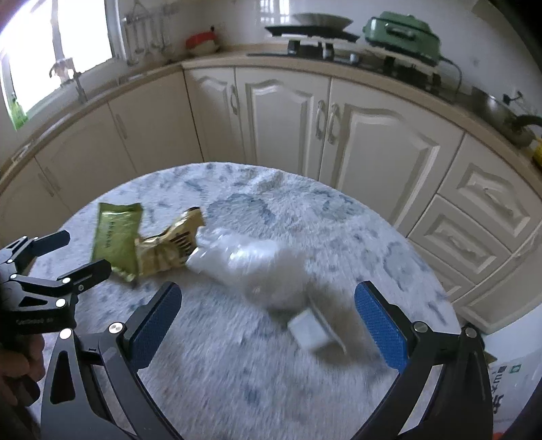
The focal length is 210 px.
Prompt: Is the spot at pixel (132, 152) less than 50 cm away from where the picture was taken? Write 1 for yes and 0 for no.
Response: 0

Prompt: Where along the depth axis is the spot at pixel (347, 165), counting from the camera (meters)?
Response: About 0.644 m from the camera.

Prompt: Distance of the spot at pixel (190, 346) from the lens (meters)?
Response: Its depth is about 0.122 m.

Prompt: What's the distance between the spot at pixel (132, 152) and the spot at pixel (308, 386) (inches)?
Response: Around 43.4 in, point to point.

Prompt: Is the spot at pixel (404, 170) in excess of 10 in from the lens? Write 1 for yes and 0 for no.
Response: 1

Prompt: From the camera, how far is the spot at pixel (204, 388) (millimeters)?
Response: 102 mm or so.

